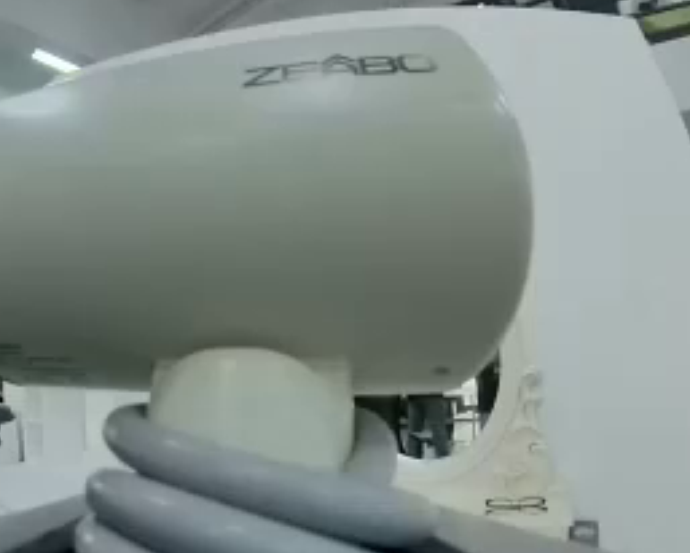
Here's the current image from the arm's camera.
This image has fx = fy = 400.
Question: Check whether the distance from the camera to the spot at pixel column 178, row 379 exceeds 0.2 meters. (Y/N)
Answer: N

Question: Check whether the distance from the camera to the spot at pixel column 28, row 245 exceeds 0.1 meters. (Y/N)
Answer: N

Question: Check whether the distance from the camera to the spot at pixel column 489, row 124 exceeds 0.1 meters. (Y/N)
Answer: N

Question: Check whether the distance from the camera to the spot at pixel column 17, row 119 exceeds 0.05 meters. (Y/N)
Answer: Y

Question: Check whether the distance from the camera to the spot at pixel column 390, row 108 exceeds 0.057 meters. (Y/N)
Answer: Y

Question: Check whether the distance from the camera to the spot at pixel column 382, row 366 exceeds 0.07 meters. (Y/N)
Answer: Y

